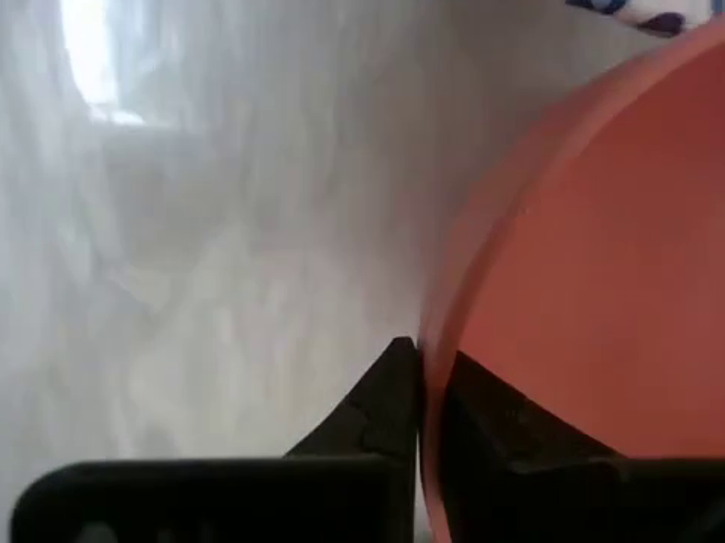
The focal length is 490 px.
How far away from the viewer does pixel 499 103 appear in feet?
0.51

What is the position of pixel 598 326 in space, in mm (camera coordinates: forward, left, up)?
(128, -63, -15)

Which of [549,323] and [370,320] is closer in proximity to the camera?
[549,323]

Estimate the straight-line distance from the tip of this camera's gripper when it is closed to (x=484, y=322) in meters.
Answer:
0.02

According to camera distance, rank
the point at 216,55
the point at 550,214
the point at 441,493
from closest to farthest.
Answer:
the point at 441,493, the point at 550,214, the point at 216,55

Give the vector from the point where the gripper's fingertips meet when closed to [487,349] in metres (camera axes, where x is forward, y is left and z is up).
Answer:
(0.009, -0.017, 0.001)

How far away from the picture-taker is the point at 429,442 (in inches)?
3.43

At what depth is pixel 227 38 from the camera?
134 millimetres

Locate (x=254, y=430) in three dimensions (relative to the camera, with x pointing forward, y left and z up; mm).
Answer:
(180, 40, -59)

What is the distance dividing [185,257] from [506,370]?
101mm

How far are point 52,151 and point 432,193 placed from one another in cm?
11.2

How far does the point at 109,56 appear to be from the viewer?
0.429ft

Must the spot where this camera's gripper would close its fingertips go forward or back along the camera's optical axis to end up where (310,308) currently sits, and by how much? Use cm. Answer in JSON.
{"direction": "forward", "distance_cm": 5.9}

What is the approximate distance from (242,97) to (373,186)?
0.154 feet

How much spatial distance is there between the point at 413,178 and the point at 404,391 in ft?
0.31

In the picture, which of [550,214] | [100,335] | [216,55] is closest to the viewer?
[550,214]

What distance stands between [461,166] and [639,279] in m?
0.07

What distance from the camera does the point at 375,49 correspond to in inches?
5.58

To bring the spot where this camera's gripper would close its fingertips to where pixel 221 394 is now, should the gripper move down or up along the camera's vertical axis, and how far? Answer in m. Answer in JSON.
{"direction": "down", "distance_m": 0.023}

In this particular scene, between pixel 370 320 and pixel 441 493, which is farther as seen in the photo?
pixel 370 320

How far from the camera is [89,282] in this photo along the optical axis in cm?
15.0

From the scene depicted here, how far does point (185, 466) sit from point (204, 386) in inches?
5.65

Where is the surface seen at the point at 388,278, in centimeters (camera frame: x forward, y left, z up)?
(17.1, -0.9, -0.2)

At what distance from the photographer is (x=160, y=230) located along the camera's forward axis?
0.15 m

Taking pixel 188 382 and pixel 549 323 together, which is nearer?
pixel 549 323

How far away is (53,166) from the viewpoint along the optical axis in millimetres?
137

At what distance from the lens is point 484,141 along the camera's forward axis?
158 mm
